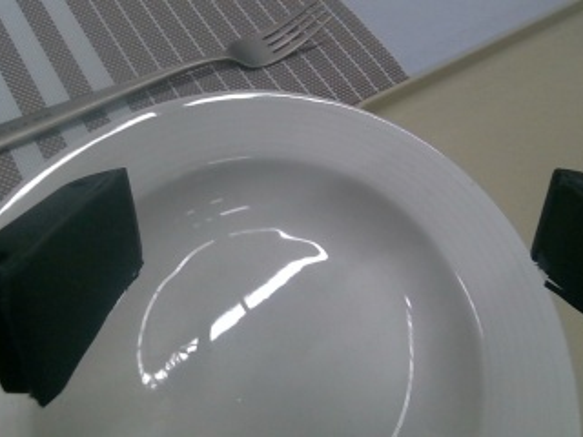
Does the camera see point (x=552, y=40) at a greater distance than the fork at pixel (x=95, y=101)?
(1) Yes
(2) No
1
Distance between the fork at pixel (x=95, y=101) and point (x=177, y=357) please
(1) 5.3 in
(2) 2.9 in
1
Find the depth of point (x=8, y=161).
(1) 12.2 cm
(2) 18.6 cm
2
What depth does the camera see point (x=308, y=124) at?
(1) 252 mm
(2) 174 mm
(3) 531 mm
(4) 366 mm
2
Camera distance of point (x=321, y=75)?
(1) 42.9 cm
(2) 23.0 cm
2
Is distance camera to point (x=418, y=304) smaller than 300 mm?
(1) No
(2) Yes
2
